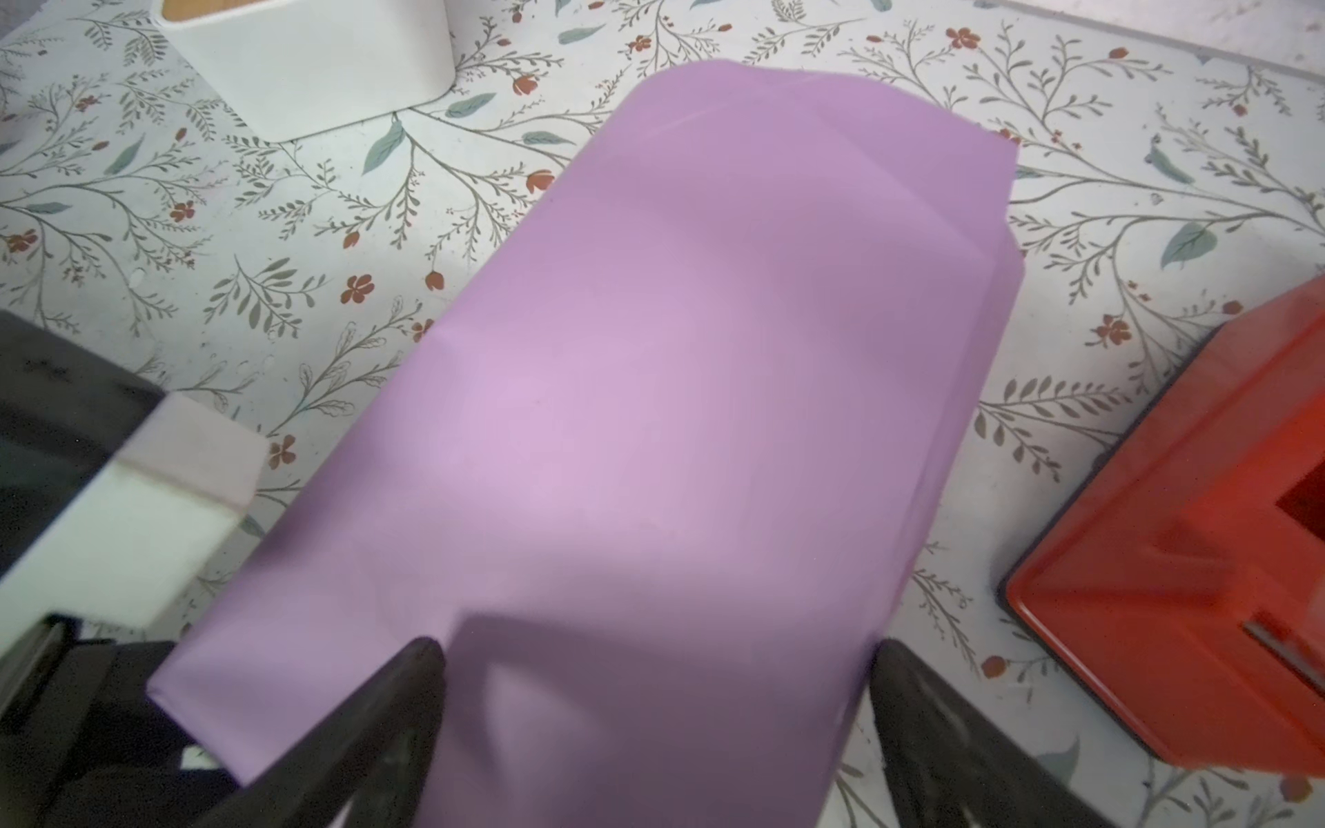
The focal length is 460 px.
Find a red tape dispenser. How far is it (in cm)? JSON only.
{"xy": [1166, 588], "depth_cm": 11.3}
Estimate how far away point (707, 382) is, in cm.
10.9
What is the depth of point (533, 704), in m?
0.094
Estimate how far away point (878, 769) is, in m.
0.148
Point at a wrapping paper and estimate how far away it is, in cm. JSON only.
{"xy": [628, 493], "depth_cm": 10.5}
